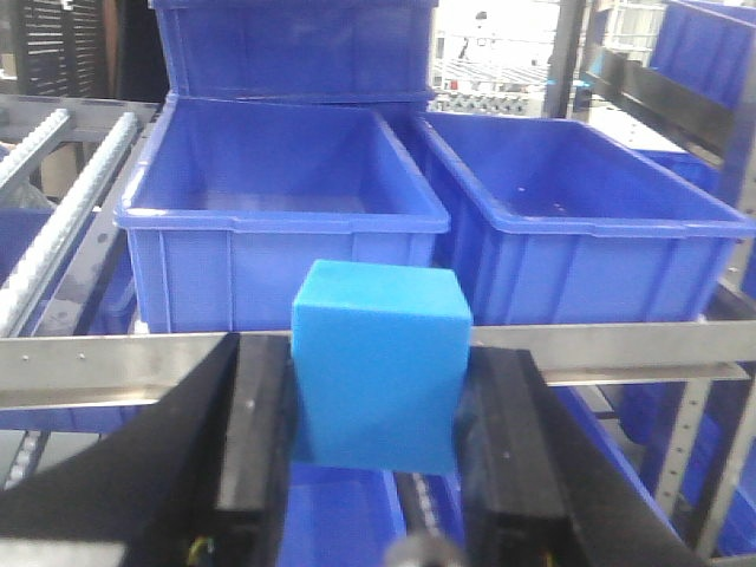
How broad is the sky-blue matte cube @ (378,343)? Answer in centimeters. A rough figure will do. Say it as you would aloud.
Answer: Three centimetres.
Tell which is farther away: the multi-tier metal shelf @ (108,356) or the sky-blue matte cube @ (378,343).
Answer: The multi-tier metal shelf.
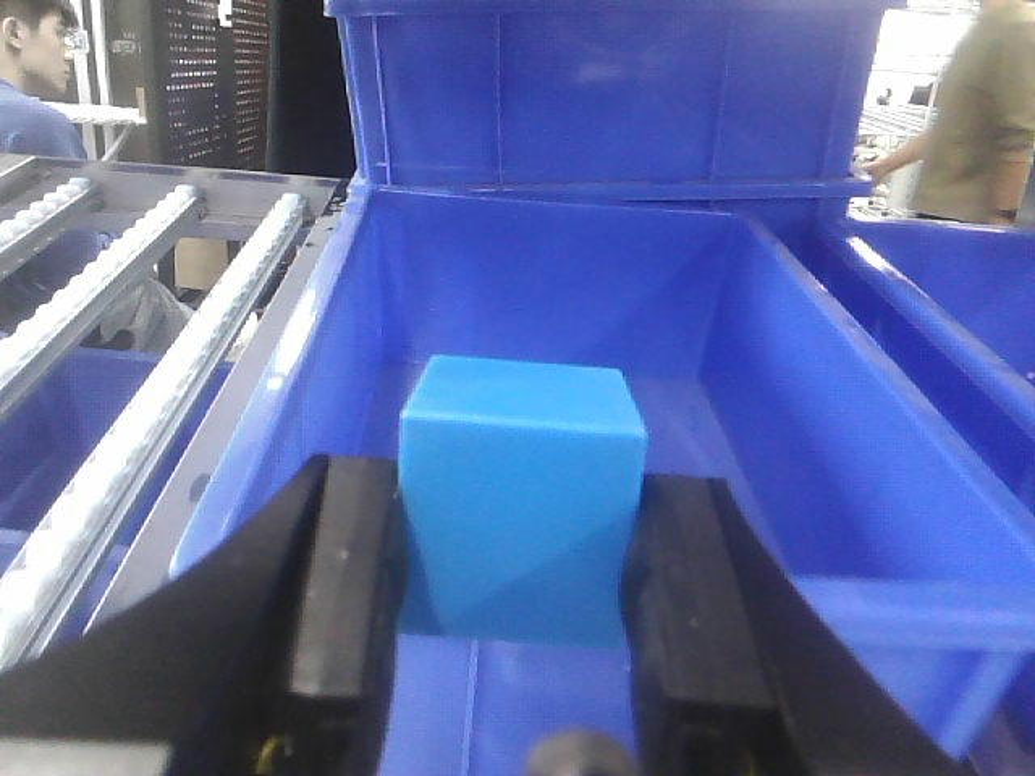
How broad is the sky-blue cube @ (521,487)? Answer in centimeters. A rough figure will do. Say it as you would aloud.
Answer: Three centimetres.
